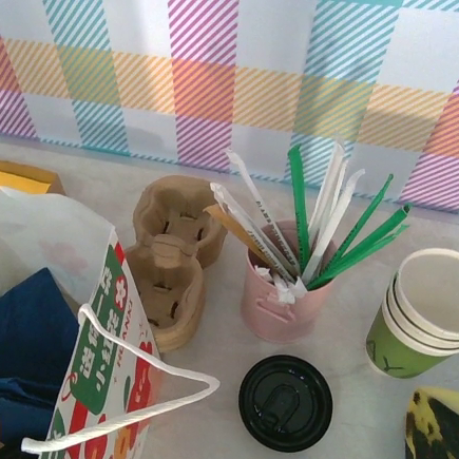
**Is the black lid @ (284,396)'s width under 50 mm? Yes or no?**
No

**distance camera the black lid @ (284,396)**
42 cm

